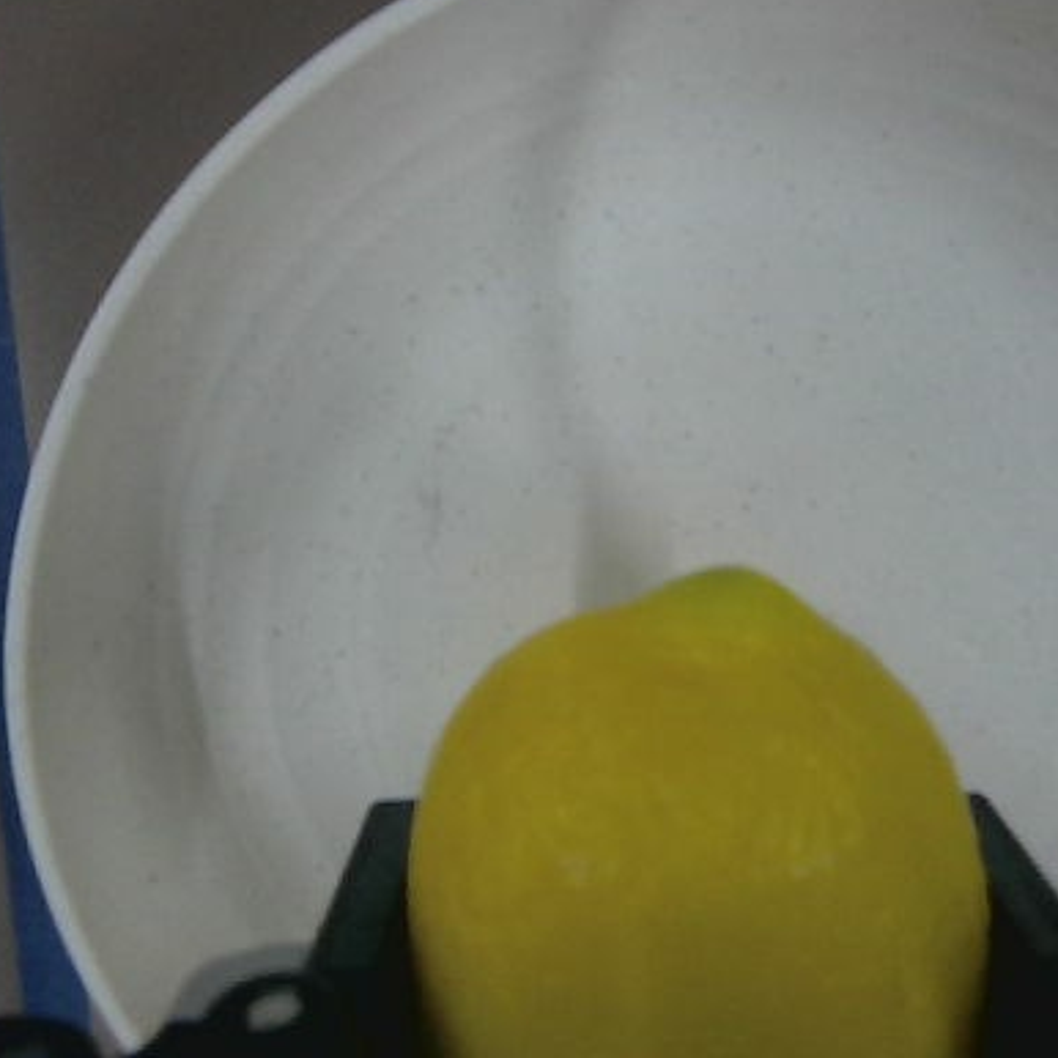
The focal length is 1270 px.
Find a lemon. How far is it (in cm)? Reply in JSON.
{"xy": [694, 845], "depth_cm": 12.0}
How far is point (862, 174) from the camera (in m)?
0.17
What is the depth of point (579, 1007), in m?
0.12
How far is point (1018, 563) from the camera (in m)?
0.19
